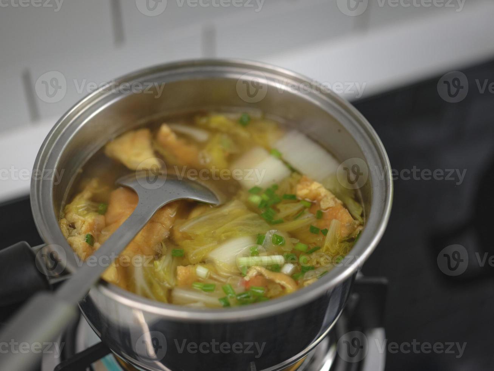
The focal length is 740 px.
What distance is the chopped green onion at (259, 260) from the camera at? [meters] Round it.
0.42
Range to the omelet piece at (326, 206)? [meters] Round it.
0.45
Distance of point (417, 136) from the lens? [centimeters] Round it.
61
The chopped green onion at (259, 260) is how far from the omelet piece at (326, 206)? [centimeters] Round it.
6
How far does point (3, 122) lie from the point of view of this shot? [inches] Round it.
23
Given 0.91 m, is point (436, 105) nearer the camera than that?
Yes.
